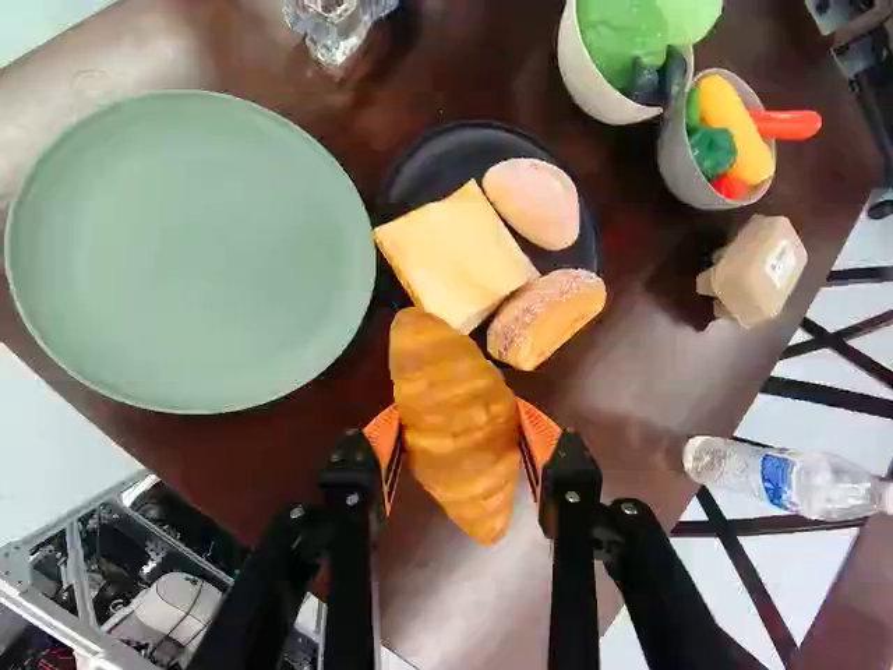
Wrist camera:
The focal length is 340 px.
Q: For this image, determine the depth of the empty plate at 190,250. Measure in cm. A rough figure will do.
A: Maybe 27 centimeters.
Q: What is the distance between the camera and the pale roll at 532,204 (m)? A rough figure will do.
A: Roughly 0.32 meters from the viewpoint.
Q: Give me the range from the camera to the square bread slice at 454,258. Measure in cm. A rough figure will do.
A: 30 centimeters, roughly.
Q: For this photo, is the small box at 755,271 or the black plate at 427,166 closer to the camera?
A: I'd say the black plate.
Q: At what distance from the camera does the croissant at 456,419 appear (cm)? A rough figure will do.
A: 16 centimeters.
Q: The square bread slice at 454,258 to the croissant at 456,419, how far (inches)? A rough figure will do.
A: 7 inches
